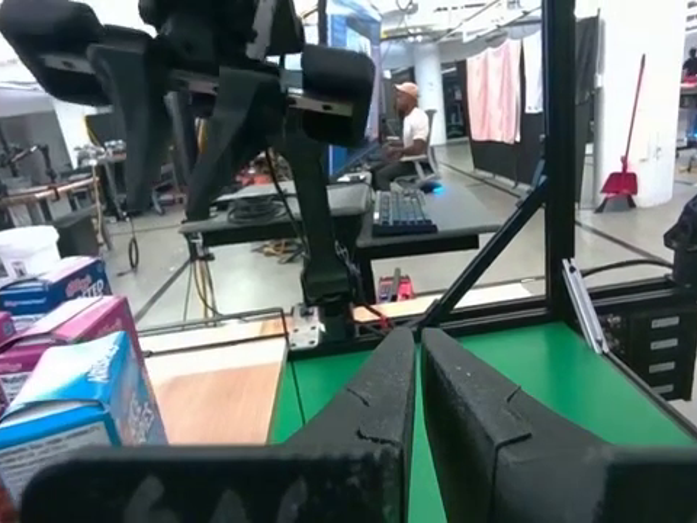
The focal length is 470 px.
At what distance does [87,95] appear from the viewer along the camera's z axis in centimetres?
28.2

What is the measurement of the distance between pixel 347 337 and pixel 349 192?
705mm

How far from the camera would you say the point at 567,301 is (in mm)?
740

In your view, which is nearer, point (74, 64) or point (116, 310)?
point (74, 64)

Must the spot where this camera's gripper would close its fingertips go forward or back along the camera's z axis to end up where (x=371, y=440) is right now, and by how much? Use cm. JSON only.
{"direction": "back", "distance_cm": 5.0}

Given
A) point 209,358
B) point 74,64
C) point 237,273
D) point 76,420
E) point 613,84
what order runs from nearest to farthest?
1. point 76,420
2. point 74,64
3. point 209,358
4. point 237,273
5. point 613,84

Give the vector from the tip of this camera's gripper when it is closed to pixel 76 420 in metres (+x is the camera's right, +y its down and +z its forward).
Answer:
(-0.114, 0.037, 0.065)

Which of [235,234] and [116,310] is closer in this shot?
[116,310]

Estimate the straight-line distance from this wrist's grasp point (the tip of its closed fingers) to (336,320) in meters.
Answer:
0.651

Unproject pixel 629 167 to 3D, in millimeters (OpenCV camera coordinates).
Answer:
(2876, -958, 4641)

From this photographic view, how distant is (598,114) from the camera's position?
4636 mm

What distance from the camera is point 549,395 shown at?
570 mm

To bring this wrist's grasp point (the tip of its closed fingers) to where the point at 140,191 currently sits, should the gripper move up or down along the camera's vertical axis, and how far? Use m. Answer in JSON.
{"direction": "up", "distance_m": 0.055}

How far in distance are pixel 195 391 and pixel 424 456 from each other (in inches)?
9.85

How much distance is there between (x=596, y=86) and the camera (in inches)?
180.61

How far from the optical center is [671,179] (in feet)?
14.961

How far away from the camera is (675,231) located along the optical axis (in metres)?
0.739

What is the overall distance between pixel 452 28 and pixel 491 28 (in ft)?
1.423

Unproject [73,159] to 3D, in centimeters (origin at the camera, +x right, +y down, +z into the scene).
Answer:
(-270.0, -100.6, 476.2)

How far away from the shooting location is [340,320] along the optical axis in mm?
753

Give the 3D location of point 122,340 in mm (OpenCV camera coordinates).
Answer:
(-111, 39, 237)

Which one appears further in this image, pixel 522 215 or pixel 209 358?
pixel 522 215

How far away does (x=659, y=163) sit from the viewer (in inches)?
178.34

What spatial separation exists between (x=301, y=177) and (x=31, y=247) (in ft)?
12.531

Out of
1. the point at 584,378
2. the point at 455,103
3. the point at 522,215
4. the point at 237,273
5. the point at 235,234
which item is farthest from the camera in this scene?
the point at 455,103

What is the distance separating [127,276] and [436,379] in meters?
4.495

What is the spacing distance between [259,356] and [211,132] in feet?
0.889
